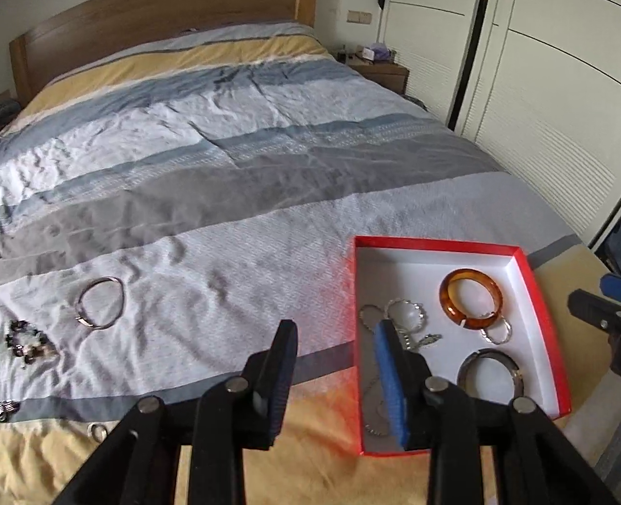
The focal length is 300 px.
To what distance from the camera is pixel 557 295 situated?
28.4 cm

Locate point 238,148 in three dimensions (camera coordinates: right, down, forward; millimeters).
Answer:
(-126, -179, 486)

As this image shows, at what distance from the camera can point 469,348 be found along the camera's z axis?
25.3 cm

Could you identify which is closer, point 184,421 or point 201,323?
point 184,421

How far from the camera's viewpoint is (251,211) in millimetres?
367

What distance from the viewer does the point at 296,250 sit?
326mm

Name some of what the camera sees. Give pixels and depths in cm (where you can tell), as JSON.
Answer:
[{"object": "amber bangle", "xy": [471, 305]}, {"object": "striped bedcover", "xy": [195, 195], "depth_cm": 39.1}, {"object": "silver bangle", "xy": [100, 296]}, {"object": "red box", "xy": [545, 312], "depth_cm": 23.3}, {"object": "bead bracelet", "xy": [30, 343]}, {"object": "dark bangle", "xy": [489, 368]}]

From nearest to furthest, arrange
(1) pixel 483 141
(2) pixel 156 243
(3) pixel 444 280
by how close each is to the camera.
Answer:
(3) pixel 444 280 < (2) pixel 156 243 < (1) pixel 483 141

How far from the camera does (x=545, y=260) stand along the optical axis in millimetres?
325

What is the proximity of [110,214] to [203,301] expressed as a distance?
0.762ft

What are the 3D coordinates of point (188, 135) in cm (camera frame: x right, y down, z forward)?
(-24.7, -23.0, 52.9)

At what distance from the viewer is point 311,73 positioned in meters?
0.88

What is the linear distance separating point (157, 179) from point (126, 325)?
25.6 cm

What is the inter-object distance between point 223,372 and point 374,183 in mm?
318

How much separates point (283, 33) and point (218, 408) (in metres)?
1.50

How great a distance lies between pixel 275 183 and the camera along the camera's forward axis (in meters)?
0.41

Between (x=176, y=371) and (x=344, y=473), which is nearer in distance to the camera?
(x=344, y=473)

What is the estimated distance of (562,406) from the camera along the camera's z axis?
17.6 centimetres
